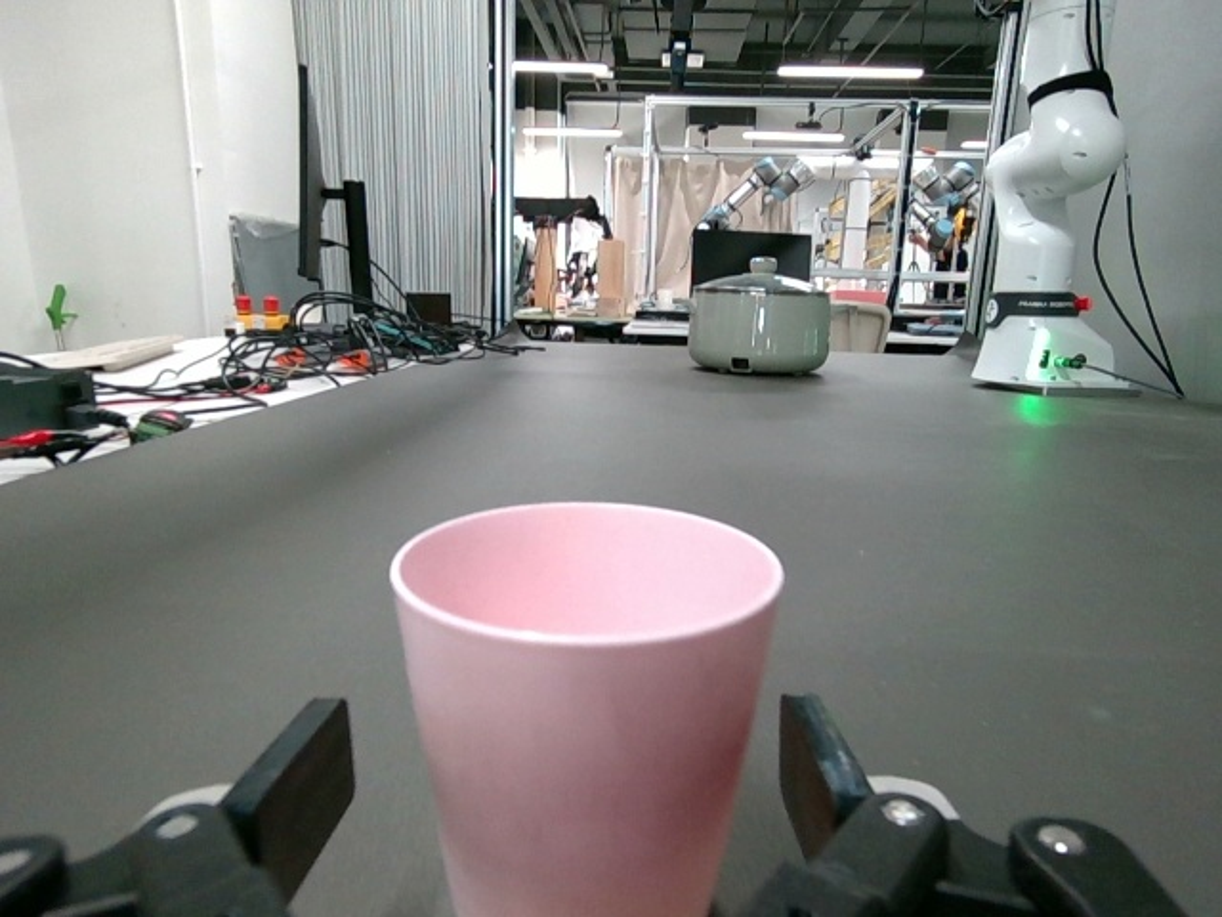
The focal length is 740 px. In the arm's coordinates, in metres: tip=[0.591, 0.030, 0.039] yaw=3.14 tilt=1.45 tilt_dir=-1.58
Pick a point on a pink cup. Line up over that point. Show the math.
Pink cup: pixel (587, 663)
Where the gripper would land: (571, 874)
Offset right in the image ~ 0.006 m
Offset up in the image ~ -0.044 m, ignoring height (the point only appears above the landing spot because of the viewpoint)
Image right, in the arm's axes = (cos(yaw), sin(yaw)) = (cos(3.14), sin(3.14)) = (-1.000, 0.002)
Image up, in the arm's axes = (-sin(yaw), cos(yaw)) = (-0.002, -1.000)
Move = offset right * image right + offset up * image up = 0.006 * (-1.000, 0.002) + (-0.044) * (-0.002, -1.000) = (-0.006, 0.044) m
New position = tip + move = (0.591, 0.030) + (-0.006, 0.044) = (0.585, 0.074) m
Length of the move = sqrt((-0.006)**2 + 0.044**2) = 0.044 m
Lined up to begin with (within 0.02 m)? 0.044 >= 0.02, so no
